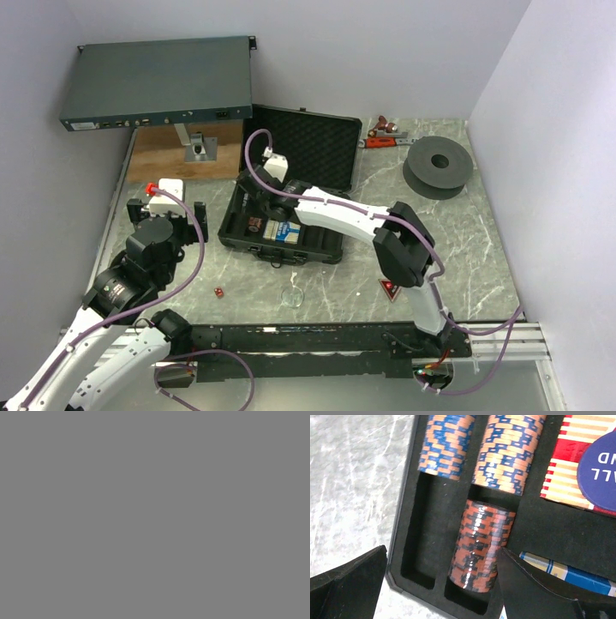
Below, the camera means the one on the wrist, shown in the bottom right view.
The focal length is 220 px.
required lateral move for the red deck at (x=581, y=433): right
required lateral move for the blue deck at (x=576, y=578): right
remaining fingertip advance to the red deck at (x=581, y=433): 4.8 centimetres
